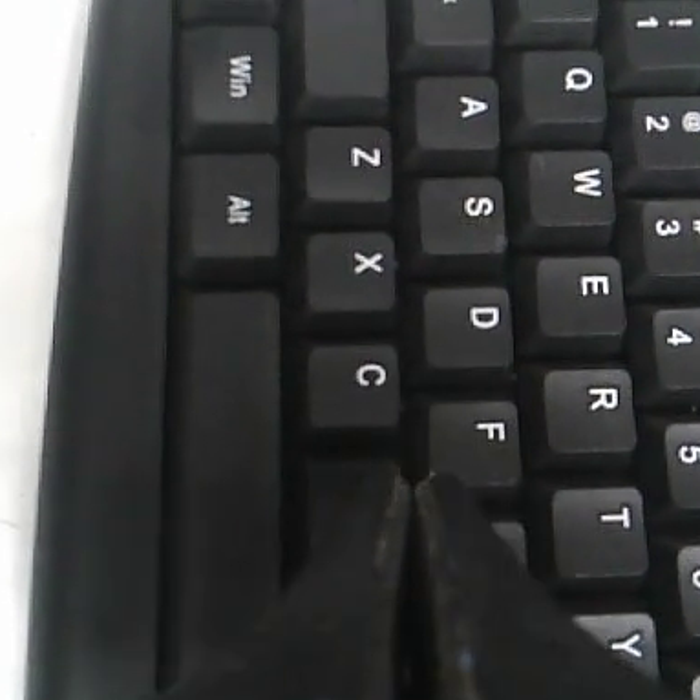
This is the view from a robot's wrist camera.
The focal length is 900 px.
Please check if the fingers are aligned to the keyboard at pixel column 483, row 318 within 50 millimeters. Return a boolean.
true
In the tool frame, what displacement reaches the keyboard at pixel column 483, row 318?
right 13 millimeters, up 25 millimeters, forward 37 millimeters
